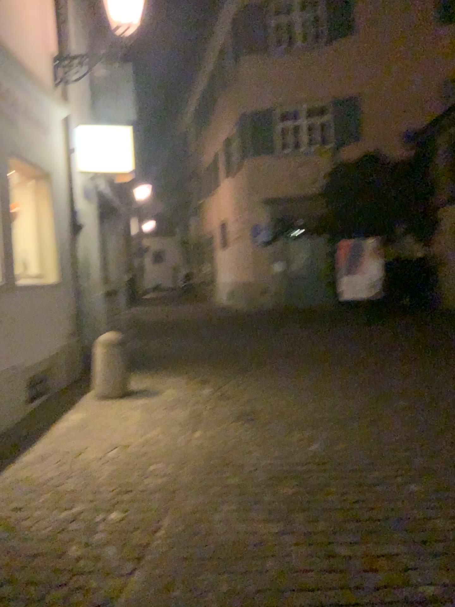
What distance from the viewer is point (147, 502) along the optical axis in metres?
3.09

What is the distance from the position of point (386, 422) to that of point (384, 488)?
1452mm

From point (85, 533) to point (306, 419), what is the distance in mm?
2484

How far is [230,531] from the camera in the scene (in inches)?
108

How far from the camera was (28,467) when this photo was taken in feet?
12.1

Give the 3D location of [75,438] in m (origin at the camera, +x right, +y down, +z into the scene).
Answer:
(-1.28, 1.21, 4.30)

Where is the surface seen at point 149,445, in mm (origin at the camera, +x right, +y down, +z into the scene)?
(-626, 1208, 4098)

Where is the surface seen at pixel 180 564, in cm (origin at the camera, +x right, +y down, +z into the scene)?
(-23, 130, 245)

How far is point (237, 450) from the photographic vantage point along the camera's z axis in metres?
3.96

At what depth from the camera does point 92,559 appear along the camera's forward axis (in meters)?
2.50

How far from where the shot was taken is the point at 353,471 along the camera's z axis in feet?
11.6

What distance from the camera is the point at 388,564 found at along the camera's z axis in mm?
2441

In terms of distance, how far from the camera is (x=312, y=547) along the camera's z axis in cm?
259

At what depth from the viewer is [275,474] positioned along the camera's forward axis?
11.4 feet
